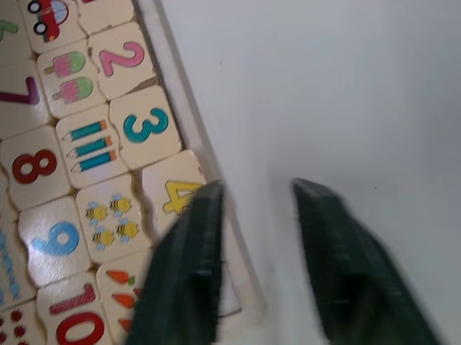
The span of the tile at pixel 140,115 from edge to edge is 0.028 m.
